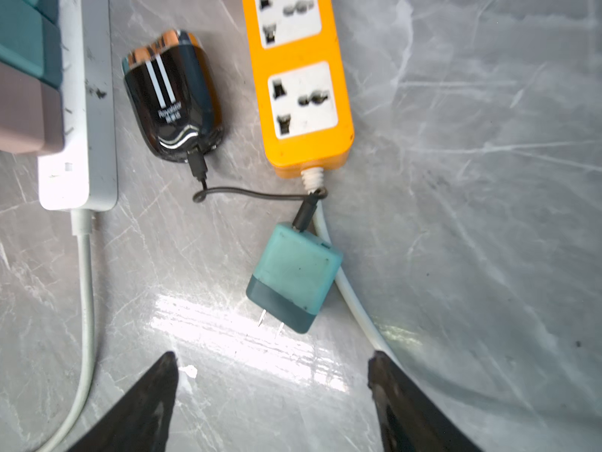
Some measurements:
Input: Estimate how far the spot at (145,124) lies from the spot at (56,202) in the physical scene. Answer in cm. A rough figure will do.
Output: 8
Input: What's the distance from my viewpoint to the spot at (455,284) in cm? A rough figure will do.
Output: 16
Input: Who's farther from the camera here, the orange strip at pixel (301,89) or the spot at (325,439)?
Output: spot at (325,439)
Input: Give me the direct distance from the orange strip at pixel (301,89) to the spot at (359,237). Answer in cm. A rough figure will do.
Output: 9
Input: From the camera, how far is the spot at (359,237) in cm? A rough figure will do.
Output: 17
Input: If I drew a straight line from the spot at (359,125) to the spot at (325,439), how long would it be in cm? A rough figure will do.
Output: 19
